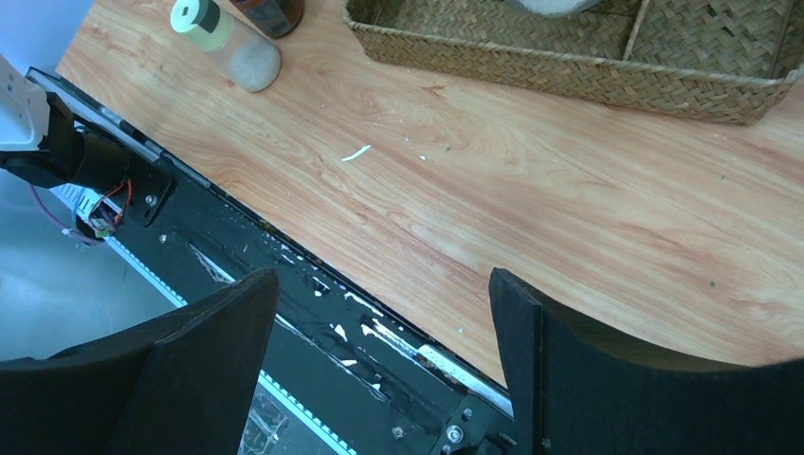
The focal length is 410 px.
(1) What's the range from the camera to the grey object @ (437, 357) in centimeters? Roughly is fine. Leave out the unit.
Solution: 36
